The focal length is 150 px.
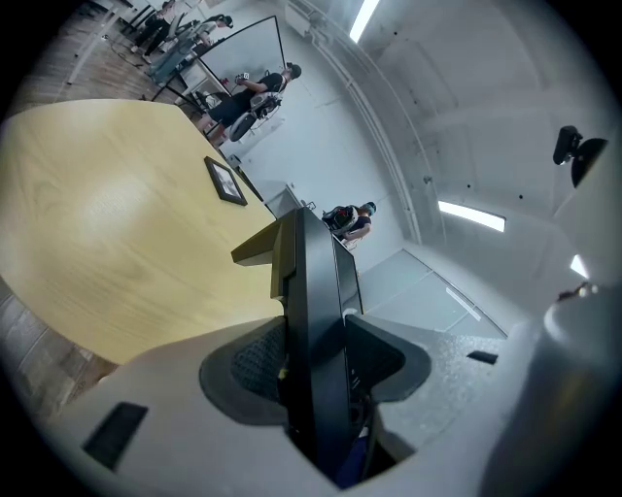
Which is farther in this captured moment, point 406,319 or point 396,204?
point 396,204

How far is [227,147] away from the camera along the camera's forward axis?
7.511 feet

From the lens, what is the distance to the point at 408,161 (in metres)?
2.62

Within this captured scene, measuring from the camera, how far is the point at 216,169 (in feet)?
1.17

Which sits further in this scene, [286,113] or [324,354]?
[286,113]

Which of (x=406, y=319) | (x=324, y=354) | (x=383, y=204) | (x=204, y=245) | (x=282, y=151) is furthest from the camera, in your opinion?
(x=383, y=204)

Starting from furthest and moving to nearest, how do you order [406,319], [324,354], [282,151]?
[282,151] > [406,319] > [324,354]

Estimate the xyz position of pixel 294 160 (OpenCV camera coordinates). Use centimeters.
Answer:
(-36.5, -178.3, 277.7)

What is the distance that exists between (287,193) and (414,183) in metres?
2.90

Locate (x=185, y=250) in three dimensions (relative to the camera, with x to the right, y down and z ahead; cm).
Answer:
(-19.5, 0.7, 18.4)

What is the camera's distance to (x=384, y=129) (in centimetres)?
240.0

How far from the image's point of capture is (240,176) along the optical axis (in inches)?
106.27

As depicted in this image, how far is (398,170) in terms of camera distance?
250.2cm

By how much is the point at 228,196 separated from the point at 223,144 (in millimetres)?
3040

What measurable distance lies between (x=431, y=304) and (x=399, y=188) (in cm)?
240.0

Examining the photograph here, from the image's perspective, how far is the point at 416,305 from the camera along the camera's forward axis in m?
2.25

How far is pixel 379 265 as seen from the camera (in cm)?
358.9

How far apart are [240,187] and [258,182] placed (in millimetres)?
2754

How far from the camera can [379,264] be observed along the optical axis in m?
3.62

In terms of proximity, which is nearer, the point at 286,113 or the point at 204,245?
the point at 204,245

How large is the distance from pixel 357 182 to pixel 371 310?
2.75m

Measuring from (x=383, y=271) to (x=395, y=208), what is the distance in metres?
1.62

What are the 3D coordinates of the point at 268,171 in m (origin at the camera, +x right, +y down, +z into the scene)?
(-0.912, -1.569, 2.794)
